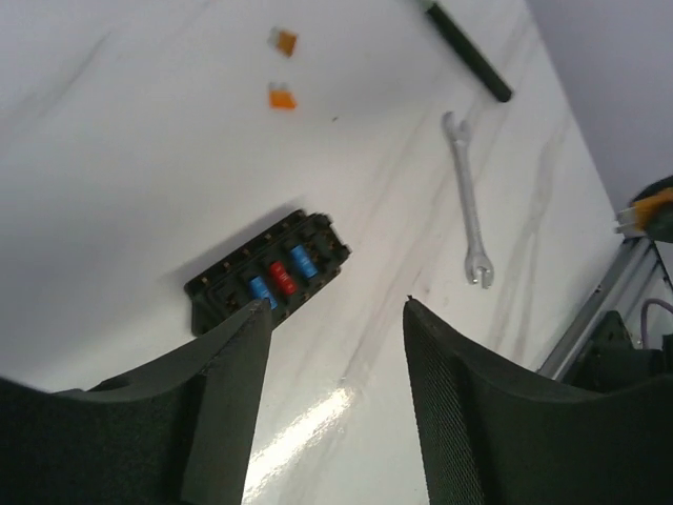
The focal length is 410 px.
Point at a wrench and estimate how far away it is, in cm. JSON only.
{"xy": [477, 263], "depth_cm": 38.0}
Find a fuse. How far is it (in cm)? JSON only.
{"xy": [277, 270], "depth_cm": 22.7}
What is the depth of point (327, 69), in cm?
32.7
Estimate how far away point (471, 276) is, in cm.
37.4
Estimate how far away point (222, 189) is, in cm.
25.7
